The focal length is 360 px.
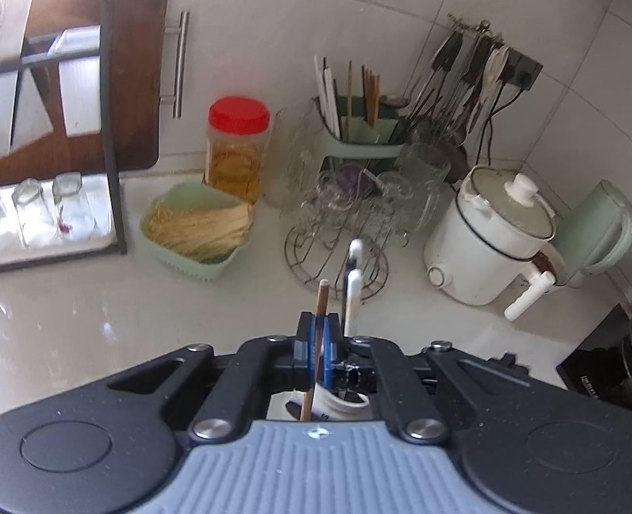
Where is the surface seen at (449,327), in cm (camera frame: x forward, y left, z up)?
(54.3, -21.3, -11.4)

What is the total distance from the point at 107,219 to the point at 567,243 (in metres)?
0.937

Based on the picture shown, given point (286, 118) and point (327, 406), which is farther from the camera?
point (286, 118)

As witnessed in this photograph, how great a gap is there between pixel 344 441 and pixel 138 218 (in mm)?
546

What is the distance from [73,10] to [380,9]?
471mm

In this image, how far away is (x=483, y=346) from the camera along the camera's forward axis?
53.4 centimetres

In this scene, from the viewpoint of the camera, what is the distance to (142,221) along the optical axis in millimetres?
434

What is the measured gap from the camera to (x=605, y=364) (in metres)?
0.558

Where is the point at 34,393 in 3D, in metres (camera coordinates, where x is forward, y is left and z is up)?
(0.300, 0.326, -0.164)

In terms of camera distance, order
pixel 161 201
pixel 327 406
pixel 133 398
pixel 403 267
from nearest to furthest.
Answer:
1. pixel 133 398
2. pixel 327 406
3. pixel 161 201
4. pixel 403 267

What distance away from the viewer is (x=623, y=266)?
77.8cm

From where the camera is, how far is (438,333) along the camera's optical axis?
1.737 ft

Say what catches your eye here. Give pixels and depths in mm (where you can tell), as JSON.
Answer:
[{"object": "single brown chopstick", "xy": [322, 300]}, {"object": "white ceramic utensil jar", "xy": [339, 409], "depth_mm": 294}]

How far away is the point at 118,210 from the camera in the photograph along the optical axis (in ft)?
1.352

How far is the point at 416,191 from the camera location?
555 millimetres

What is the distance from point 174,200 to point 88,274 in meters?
0.167

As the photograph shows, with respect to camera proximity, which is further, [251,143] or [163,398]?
[251,143]

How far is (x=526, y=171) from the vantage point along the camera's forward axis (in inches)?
41.49
